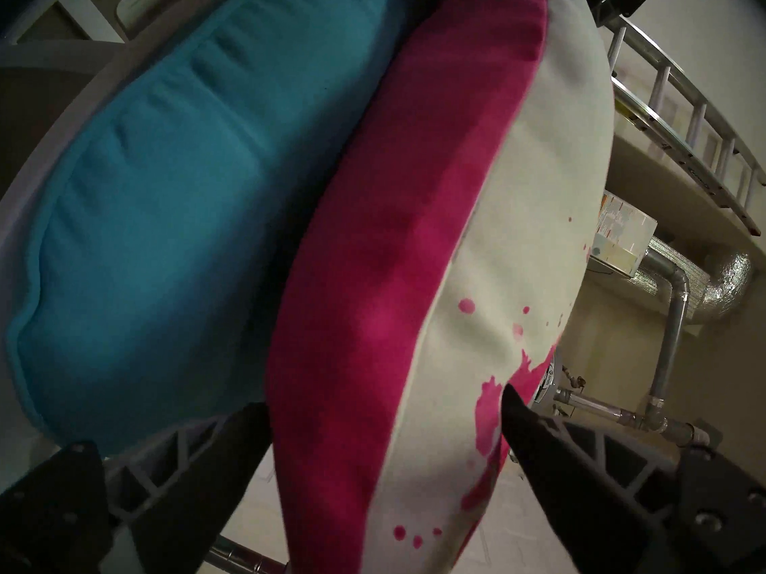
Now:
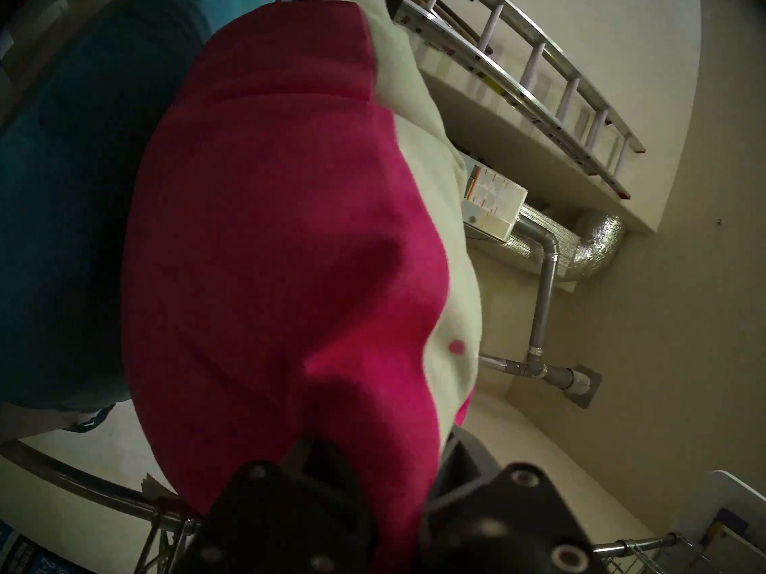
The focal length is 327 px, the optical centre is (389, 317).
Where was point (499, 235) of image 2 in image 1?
[625, 269]
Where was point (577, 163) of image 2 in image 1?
[709, 194]
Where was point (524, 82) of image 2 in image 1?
[652, 105]
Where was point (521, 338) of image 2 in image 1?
[642, 386]
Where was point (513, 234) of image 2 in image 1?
[640, 268]
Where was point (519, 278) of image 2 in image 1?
[638, 318]
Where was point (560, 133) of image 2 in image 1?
[692, 161]
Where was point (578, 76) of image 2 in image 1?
[705, 102]
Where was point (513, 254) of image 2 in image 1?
[637, 291]
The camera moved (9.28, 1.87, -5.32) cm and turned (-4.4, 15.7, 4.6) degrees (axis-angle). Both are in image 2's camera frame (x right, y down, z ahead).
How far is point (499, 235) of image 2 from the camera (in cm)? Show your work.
In image 1: (625, 269)
Lens distortion: too large to triangulate
Depth ≈ 191.3 cm
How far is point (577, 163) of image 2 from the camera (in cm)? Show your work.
In image 1: (709, 194)
Lens distortion: too large to triangulate
Depth ≈ 183.7 cm
